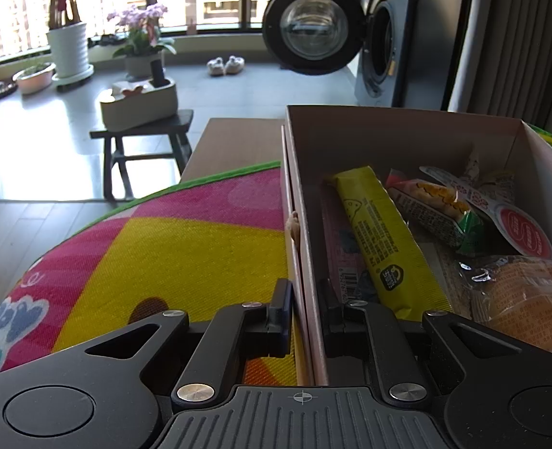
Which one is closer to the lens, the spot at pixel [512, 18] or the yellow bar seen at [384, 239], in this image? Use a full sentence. Checking the spot at pixel [512, 18] against the yellow bar seen at [384, 239], the one with less depth is the yellow bar seen at [384, 239].
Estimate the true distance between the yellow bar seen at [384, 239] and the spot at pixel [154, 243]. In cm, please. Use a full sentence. The yellow bar seen at [384, 239] and the spot at pixel [154, 243] sit about 14.4 cm from each other.
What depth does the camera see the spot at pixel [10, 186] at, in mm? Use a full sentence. The spot at pixel [10, 186] is at a depth of 1177 mm.
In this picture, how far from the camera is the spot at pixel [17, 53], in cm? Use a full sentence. From the viewpoint of this photo, the spot at pixel [17, 53] is 224.6 cm away.
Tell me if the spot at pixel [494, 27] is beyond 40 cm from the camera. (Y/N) Y
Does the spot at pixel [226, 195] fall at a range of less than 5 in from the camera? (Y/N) N
